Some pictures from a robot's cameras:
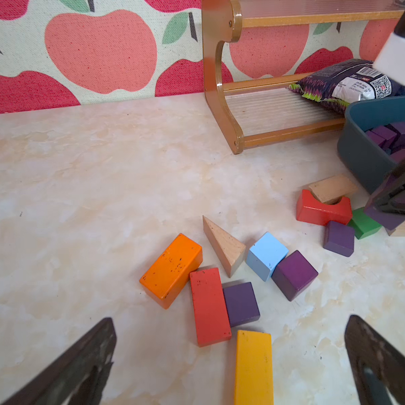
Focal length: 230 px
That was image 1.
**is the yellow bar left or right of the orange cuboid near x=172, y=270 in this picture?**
right

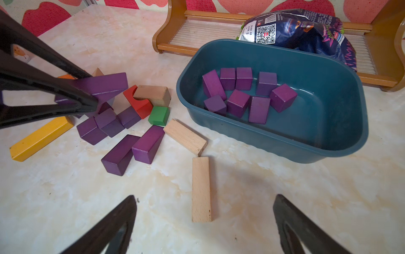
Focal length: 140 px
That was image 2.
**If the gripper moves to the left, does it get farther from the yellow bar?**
no

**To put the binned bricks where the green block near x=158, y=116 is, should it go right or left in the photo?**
left

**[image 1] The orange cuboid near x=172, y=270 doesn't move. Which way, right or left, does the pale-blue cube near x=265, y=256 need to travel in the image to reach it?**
left

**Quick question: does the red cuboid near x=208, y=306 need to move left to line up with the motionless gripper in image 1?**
no

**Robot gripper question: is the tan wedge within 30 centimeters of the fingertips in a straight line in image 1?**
yes

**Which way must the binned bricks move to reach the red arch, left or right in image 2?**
left

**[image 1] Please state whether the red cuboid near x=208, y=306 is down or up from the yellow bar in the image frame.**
up

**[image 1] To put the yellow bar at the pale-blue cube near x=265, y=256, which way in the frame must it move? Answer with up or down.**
up

